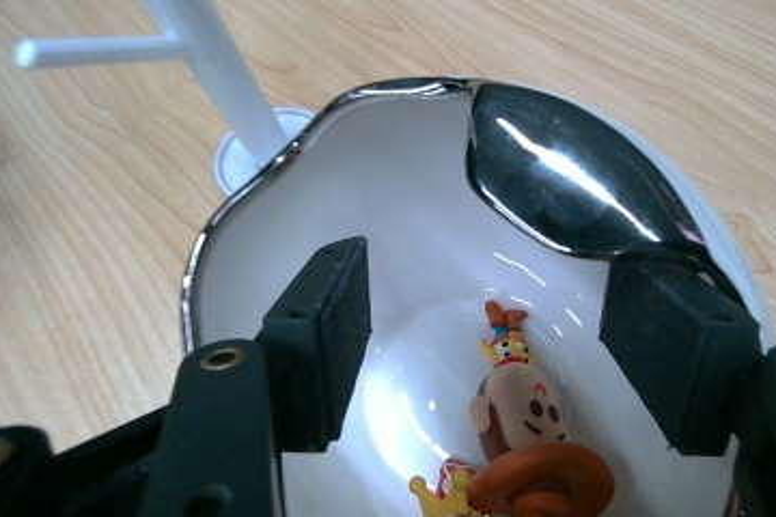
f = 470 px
Looking at this picture, how long is the spoon at (559, 179) in metres? Leave out the unit.
Answer:
0.041
Depth to the spoon at (559, 179), please. (Unit: metres) Leave out the unit.
Answer:
0.079
